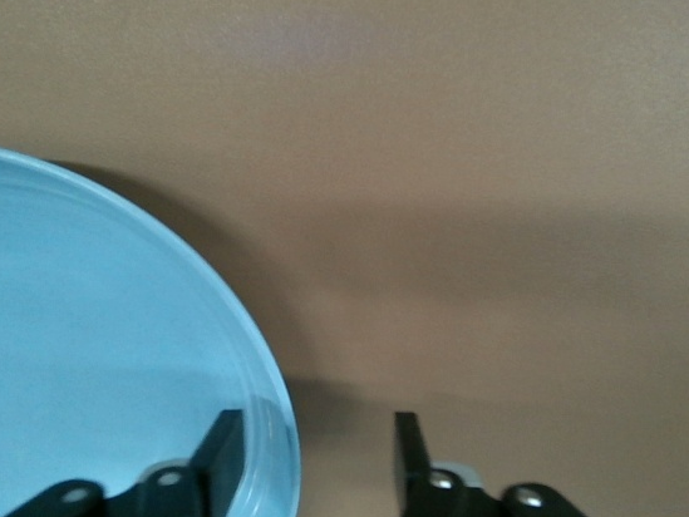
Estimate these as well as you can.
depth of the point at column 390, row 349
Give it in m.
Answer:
Approximately 0.171 m
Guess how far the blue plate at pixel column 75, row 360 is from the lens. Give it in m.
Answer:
Approximately 0.169 m
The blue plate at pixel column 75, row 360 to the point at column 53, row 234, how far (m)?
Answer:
Approximately 0.045 m
